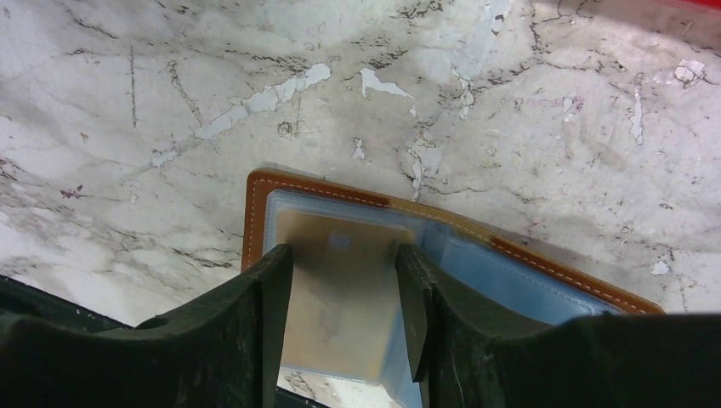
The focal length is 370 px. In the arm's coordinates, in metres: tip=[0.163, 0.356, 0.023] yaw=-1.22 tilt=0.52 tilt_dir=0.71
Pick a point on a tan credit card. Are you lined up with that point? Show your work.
Tan credit card: pixel (343, 305)
Going straight down, the gripper lands at: (346, 251)
Offset right in the picture: about -0.001 m
Offset up in the picture: about -0.027 m
Picture right, in the arm's axes = (cos(yaw), sin(yaw)) = (cos(-1.22), sin(-1.22)) = (0.344, -0.939)
Picture up, in the arm's axes = (-sin(yaw), cos(yaw)) = (0.939, 0.344)
Move = offset right * picture right + offset up * picture up = -0.001 * (0.344, -0.939) + (-0.027) * (0.939, 0.344) = (-0.026, -0.008) m
Goal = tip + move = (0.163, 0.356) + (-0.026, -0.008) = (0.137, 0.348) m
Distance to move = sqrt((-0.026)^2 + (-0.008)^2) = 0.027 m
Lined up (within 0.02 m)? 0.027 >= 0.02, so no
